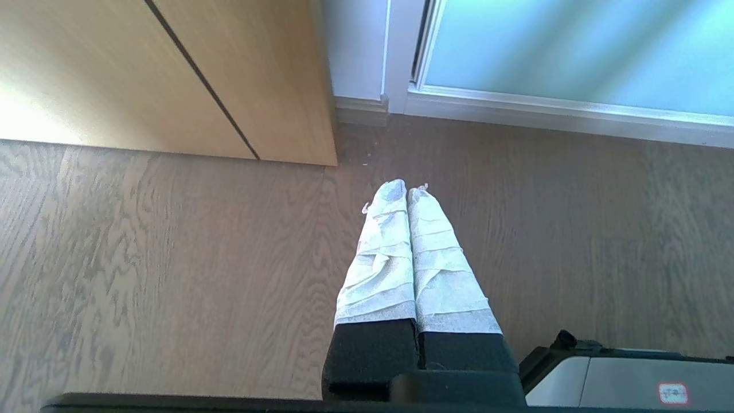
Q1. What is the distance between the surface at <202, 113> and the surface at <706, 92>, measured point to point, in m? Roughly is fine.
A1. 0.86 m

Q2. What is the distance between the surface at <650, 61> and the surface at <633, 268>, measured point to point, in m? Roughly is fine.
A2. 0.38 m

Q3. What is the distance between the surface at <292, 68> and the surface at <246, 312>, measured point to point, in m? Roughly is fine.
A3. 0.45 m

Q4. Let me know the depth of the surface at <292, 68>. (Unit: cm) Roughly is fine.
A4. 45 cm

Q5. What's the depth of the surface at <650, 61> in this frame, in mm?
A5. 602 mm

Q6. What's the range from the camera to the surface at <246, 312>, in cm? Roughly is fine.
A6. 68 cm

